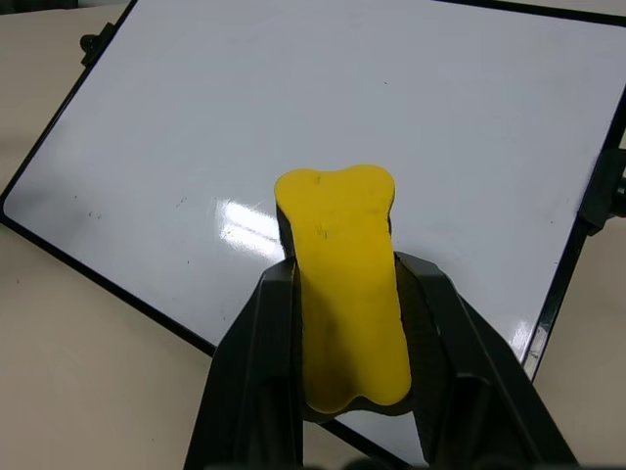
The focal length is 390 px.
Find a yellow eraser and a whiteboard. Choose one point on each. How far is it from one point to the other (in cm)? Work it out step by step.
Yellow eraser: pixel (355, 354), depth ≈ 8.9 cm
Whiteboard: pixel (485, 108), depth ≈ 14.7 cm
Offset across the image ≈ 9.5 cm
Depth offset = 14.7 − 8.9 = 5.8 cm
Total distance = √(offset across the image² + depth offset²) = √(9.5² + 5.8²) = 11.1 cm
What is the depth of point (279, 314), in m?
0.07
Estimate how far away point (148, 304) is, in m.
0.15
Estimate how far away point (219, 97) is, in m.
0.18
